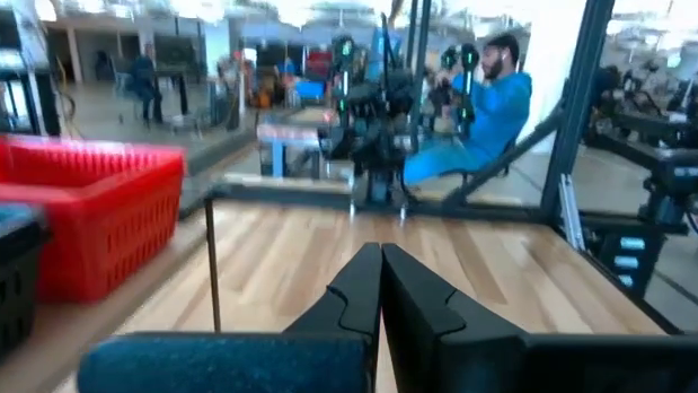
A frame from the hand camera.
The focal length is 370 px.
Q: What is the distance between the camera and pixel 351,319?
A) 3.0 centimeters
B) 6.2 centimeters
C) 1.4 centimeters
A: B
Q: Say the depth of pixel 461,158.
A) 649.7 centimeters
B) 218.8 centimeters
C) 377.1 centimeters
D) 127.0 centimeters
A: B
Q: What's the camera depth reading for pixel 388,226?
A) 74.3 centimeters
B) 155.3 centimeters
A: A
Q: What's the depth to pixel 9,352?
A) 17.3 centimeters
B) 34.4 centimeters
C) 68.3 centimeters
A: A
